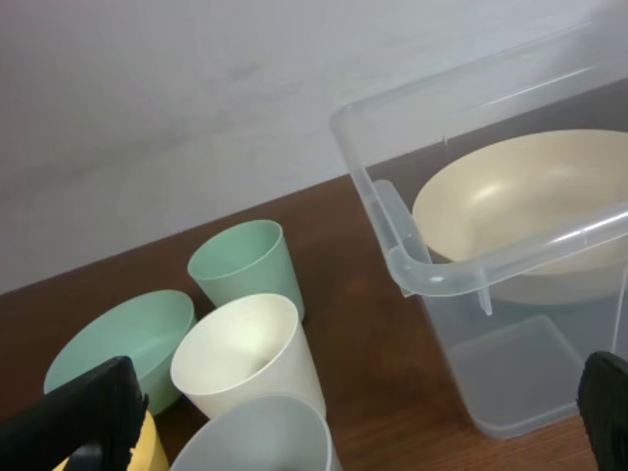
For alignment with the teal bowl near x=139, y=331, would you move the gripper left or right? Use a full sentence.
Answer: The side of the gripper that the teal bowl near x=139, y=331 is on is the left.
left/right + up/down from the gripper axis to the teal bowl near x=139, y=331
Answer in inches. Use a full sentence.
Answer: To line the gripper up with the teal bowl near x=139, y=331 in its own frame, it should move 8.1 inches left and 8.0 inches down.
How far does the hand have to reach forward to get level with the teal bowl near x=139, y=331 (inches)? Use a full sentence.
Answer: Along where the gripper points, the separation between its tips and the teal bowl near x=139, y=331 is 10.0 inches.
